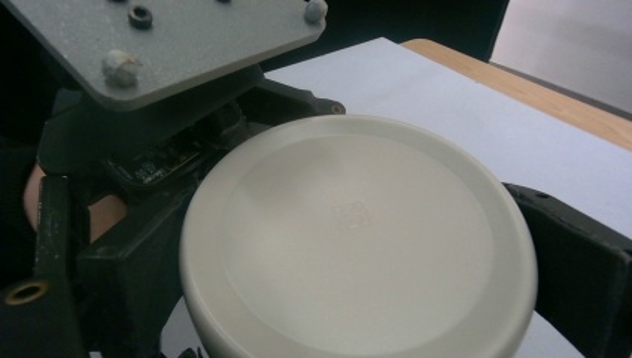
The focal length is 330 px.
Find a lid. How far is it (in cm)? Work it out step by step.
Position in the image: (356, 249)
Edge pixels: (182, 236), (528, 236)
Size in pixels = 528 - 182 = 346 px
Real size ~ 7.7 cm
Depth = focal length * real size / size in pixels = 330 * 7.7 / 346 = 7.3 cm
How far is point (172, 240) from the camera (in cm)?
7.4
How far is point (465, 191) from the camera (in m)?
0.083
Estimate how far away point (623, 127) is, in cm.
38.5
